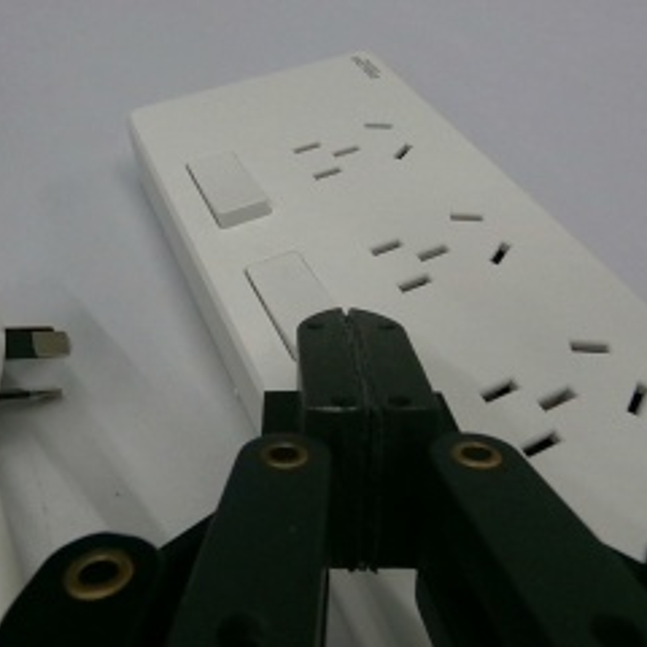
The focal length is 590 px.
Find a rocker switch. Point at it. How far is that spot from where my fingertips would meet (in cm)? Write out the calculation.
Where the fingertips would meet: at (342, 357), depth ~ 11.2 cm
Rocker switch: at (292, 289), depth ~ 13.1 cm
Forward = object depth - fingertip depth = 13.1 - 11.2 = 1.9 cm
Right of the fingertips ~ -1.0 cm
Down from the fingertips ~ -1.4 cm
Straight-line distance = sqrt(forward**2 + right**2 + down**2) = sqrt(1.9**2 + (-1.0)**2 + (-1.4)**2) = 2.6 cm
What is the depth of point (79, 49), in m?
0.251
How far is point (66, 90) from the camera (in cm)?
23.1
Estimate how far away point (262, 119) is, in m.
0.173
